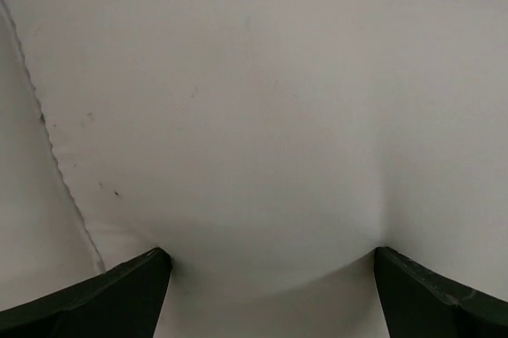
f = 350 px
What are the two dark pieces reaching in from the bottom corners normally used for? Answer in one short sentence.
They are used to grasp and hold objects.

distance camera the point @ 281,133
12.7 centimeters.

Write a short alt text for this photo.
Gripper fingers against a pale, stained surface

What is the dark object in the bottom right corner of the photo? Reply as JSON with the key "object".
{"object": "gripper finger"}

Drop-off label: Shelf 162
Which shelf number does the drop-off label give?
Shelf 162

